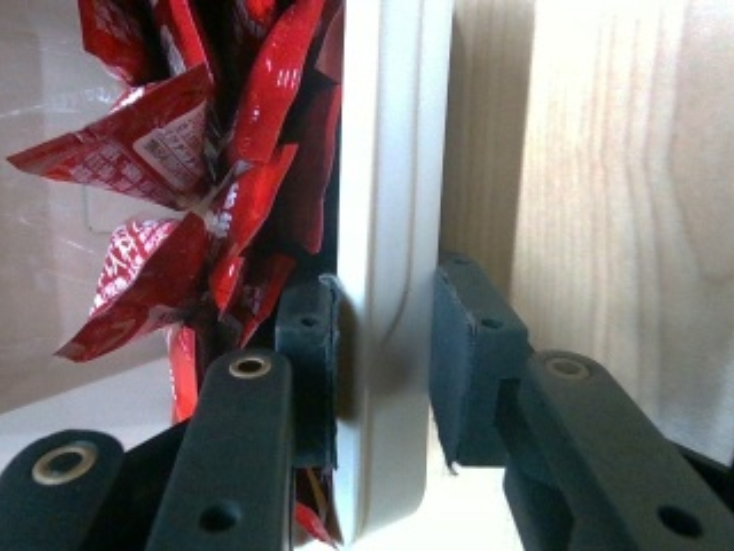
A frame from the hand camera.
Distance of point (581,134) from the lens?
11.1 cm.
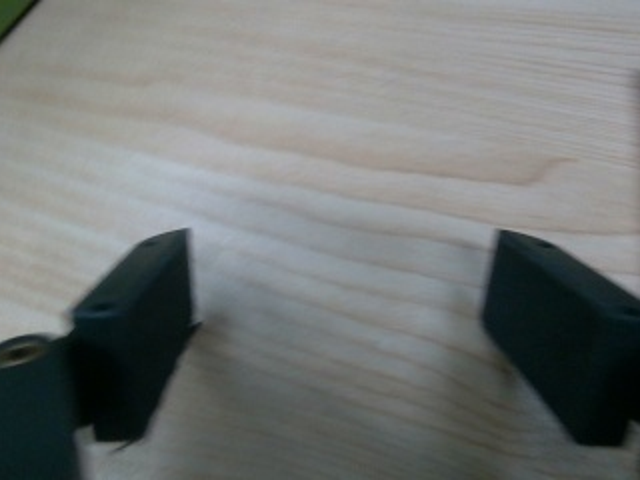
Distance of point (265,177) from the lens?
12.8 cm.
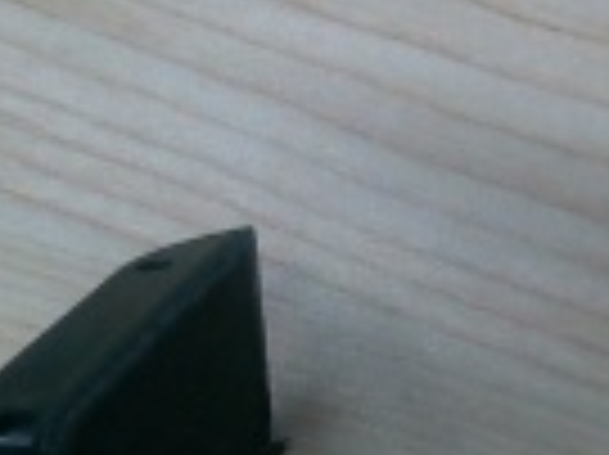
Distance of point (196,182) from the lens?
12.4 cm.
